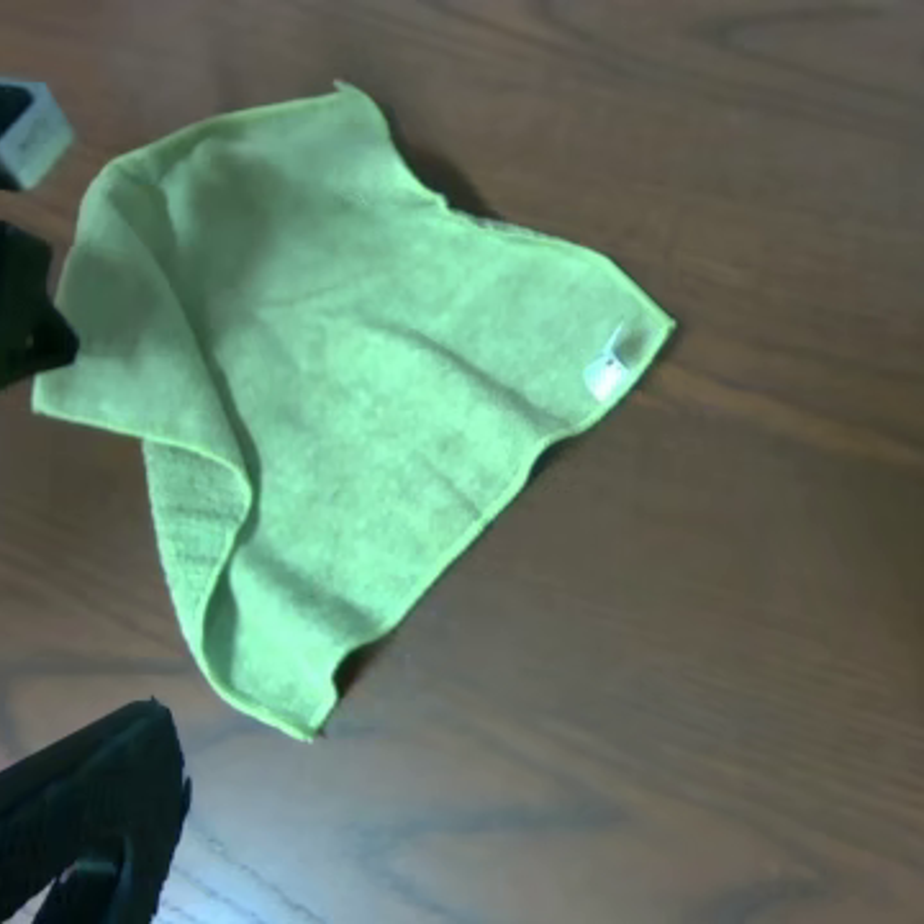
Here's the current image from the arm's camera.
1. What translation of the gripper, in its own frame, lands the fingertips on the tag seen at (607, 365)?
right: 1.5 cm, down: 5.9 cm, forward: 32.4 cm
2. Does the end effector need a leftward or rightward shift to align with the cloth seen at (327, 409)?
left
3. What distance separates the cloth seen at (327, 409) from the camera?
~41.6 cm
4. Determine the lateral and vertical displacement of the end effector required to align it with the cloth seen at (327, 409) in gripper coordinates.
left: 12.5 cm, down: 7.9 cm
